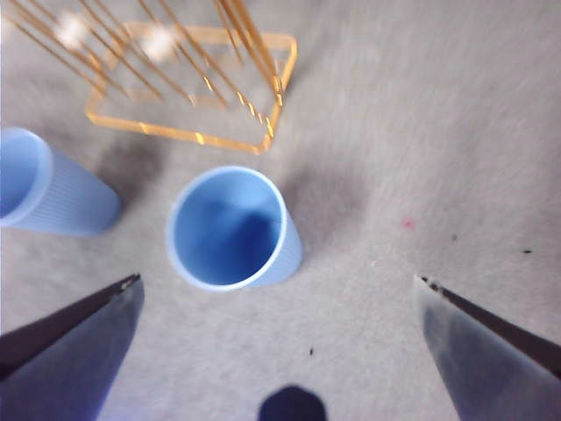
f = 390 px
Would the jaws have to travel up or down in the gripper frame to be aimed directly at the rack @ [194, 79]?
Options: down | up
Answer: up
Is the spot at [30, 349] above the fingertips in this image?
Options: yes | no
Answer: no
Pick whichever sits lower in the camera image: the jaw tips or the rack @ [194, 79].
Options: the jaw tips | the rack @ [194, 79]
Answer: the jaw tips
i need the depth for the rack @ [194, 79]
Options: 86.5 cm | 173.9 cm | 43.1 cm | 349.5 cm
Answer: 43.1 cm
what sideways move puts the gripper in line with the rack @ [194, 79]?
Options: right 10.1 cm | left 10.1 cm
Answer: left 10.1 cm
